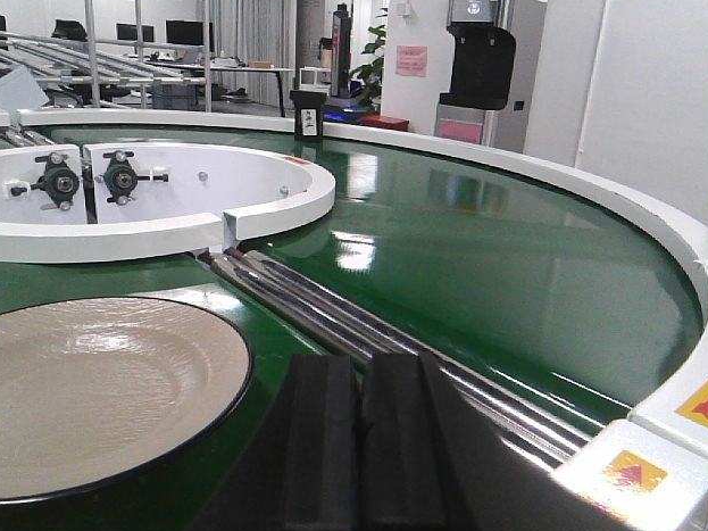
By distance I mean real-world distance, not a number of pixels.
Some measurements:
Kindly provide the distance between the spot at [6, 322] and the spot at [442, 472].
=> Straight line: 43 centimetres.
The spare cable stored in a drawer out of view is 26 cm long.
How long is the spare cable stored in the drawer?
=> The spare cable is 26 cm long.
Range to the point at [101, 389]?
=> I'd say 38 centimetres.
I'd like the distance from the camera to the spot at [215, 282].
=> I'd say 60 centimetres.
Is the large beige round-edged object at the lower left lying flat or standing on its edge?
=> It is lying flat.
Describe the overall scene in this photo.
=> A glossy dark green surface with a curved white rim fills much of the view, with metal rails running across it and a beige round-edged object at the lower left. Dark gripper parts show at the bottom centre. Behind it are white walls, desks with monitors and a green leafy plant.
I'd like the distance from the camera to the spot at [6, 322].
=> I'd estimate 42 centimetres.
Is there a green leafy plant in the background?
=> Yes, a green leafy plant is visible in the background.
